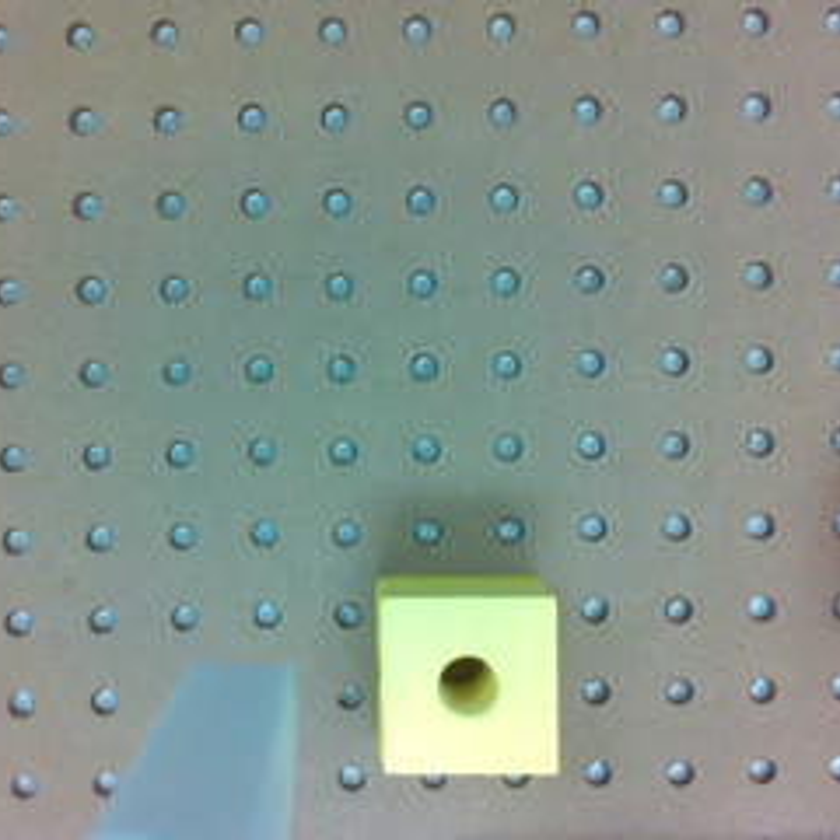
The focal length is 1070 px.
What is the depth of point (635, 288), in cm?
32.6
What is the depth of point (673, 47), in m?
0.324
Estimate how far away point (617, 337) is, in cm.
32.7
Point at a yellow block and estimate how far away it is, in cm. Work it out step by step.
Position in the image: (467, 642)
Endpoints: (468, 579), (468, 771)
Apparent size = 771 - 579 = 192 px
True size ≈ 5.3 cm
Depth = focal length × true size / apparent size = 1070 × 5.3 / 192 = 29.5 cm
